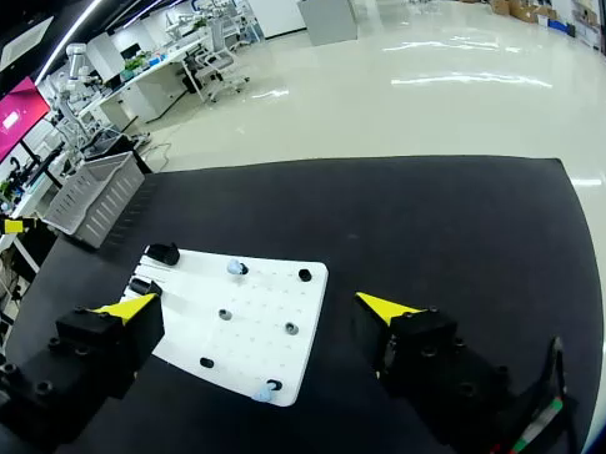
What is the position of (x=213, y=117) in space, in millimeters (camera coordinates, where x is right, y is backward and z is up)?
(-957, -2580, 1190)

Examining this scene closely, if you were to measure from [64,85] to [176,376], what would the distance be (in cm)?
305.1

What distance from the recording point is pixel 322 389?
213 millimetres

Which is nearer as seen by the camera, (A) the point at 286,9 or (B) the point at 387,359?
(B) the point at 387,359

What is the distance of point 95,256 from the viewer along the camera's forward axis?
42.7 cm

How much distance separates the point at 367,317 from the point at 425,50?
3272 mm

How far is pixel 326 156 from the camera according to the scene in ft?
5.42

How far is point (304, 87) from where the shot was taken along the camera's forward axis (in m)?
2.39

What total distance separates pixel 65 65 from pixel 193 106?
400.3cm

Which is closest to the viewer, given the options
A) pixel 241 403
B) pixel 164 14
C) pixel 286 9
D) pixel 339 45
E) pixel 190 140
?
pixel 241 403

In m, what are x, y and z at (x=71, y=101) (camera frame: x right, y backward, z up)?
(-2.564, -1.861, 1.397)

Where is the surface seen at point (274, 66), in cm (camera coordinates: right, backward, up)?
(-33.0, -310.6, 217.5)

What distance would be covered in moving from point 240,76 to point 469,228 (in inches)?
144.39

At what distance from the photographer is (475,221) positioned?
0.27 metres

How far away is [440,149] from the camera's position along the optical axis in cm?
139.4

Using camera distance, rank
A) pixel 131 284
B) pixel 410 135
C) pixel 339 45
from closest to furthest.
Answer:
pixel 131 284
pixel 410 135
pixel 339 45

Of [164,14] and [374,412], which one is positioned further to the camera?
[164,14]

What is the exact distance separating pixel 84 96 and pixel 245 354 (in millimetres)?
3461

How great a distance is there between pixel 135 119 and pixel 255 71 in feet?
7.76

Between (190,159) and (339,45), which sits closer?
(190,159)

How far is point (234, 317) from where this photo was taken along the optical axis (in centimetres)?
27.9

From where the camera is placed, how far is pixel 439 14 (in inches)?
121.73

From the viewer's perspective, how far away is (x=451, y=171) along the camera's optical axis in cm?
32.1
